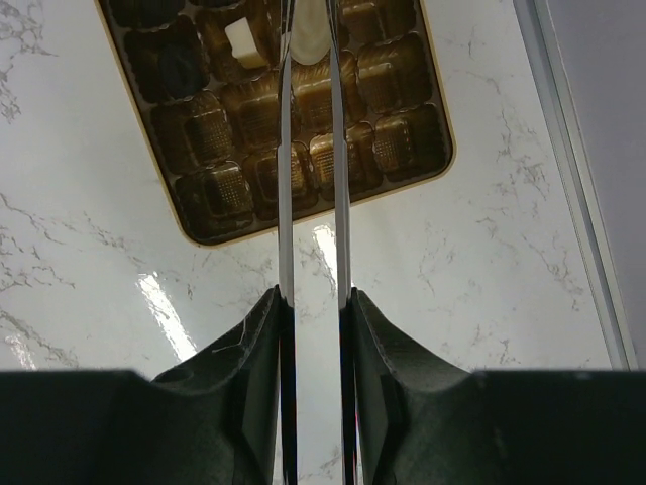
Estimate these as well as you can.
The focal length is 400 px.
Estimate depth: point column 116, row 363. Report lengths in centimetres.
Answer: It's about 30.7 centimetres away.
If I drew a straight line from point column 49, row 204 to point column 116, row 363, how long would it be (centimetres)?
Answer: About 12.9 centimetres.
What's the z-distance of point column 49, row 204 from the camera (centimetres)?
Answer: It's roughly 28.2 centimetres from the lens.
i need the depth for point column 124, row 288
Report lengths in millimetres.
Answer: That's 298 millimetres.
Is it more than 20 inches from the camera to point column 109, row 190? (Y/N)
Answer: N
